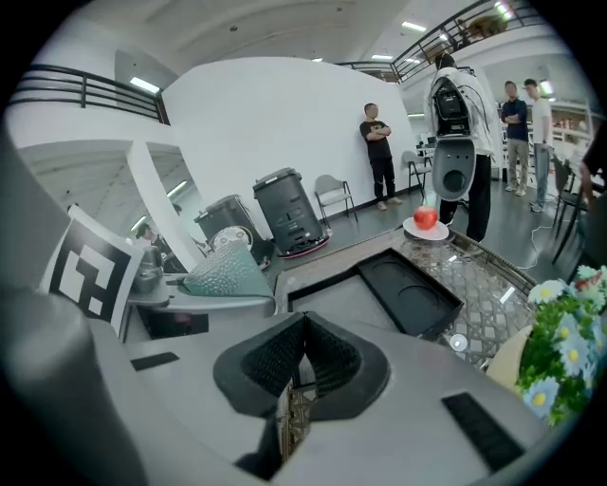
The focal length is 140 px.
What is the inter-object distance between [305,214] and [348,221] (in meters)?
0.842

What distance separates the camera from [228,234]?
1.508 meters

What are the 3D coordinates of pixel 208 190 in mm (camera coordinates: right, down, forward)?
(-1643, -887, 2072)

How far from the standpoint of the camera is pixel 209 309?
0.285ft

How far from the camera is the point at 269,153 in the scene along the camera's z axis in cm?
198.1

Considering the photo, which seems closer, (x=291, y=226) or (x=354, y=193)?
(x=291, y=226)

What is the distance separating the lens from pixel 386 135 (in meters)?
1.629

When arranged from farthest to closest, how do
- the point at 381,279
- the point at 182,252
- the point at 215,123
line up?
the point at 215,123 > the point at 182,252 > the point at 381,279

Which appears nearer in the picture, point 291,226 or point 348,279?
point 348,279

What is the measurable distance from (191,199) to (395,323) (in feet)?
15.391

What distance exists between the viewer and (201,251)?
1.779 meters

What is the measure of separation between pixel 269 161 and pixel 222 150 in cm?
81.7

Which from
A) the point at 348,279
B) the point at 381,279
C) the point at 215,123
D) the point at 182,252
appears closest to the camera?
the point at 381,279

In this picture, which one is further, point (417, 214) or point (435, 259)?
point (417, 214)

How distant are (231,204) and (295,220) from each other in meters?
0.800

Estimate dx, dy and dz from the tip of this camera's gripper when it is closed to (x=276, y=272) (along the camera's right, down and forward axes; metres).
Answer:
(-0.341, 0.312, 1.580)

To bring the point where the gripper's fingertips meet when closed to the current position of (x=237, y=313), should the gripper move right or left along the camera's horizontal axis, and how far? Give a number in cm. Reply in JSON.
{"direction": "left", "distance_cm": 4.7}

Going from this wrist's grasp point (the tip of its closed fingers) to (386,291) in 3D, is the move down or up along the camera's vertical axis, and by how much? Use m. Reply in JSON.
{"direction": "down", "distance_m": 0.049}

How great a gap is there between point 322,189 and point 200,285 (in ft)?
7.437

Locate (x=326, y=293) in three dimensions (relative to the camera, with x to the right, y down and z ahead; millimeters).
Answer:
(54, 128, 345)

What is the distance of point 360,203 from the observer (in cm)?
238.7

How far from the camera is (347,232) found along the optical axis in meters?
1.904

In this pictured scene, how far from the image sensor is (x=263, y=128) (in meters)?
1.819

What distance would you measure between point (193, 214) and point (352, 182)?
405.5cm

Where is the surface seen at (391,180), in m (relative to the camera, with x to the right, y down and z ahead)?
(1.415, -1.021, 2.047)

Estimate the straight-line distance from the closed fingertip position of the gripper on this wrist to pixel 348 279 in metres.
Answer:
0.280

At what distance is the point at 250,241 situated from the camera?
1505 mm
